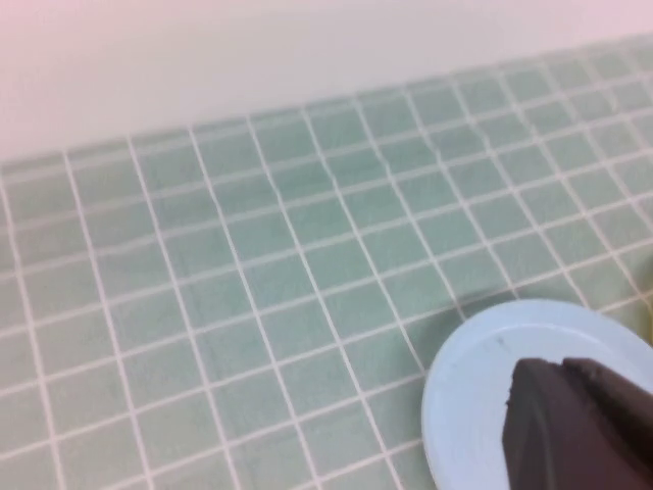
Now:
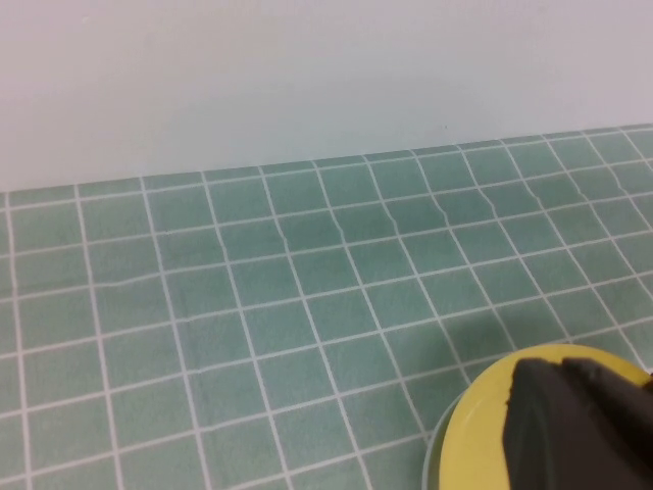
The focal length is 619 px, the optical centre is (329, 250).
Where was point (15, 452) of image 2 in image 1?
[38, 420]
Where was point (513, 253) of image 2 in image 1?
[507, 186]
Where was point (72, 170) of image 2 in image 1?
[59, 138]
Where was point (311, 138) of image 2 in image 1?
[296, 84]
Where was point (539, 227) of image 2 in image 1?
[532, 156]
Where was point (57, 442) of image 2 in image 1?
[76, 408]
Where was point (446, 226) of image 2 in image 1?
[439, 162]
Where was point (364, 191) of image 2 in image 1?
[355, 133]
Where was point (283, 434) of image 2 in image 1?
[289, 383]
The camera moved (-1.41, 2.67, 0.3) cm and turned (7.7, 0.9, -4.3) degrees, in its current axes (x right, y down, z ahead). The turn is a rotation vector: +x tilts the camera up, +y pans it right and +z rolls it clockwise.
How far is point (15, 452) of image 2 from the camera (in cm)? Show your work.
Match in image 1: (38, 420)
Lens distortion: small
Without the rotation = (38, 420) rotated by (-7.7, -0.9, 4.3) degrees = (-3, 491)
Disparity in y = 491 - 452 = 39 px
Pixels from centre = 491 - 250 = 241 px
Depth = (focal length * move down - pixels from centre * move ahead) / disparity = (619 * 2.67 - 241 * 0.3) / 39 = (1652.73 - 72.3) / 39 = 1580.43 / 39 = 40.5 cm
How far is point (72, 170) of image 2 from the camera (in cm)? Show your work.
Match in image 1: (59, 138)
Lens distortion: small
Without the rotation = (59, 138) rotated by (-7.7, -0.9, 4.3) degrees = (58, 202)
Disparity in y = 202 - 170 = 32 px
Pixels from centre = 202 - 250 = -48 px
Depth = (focal length * move down - pixels from centre * move ahead) / disparity = (619 * 2.67 - (-48) * 0.3) / 32 = (1652.73 - (-14.4)) / 32 = 1667.13 / 32 = 52.1 cm
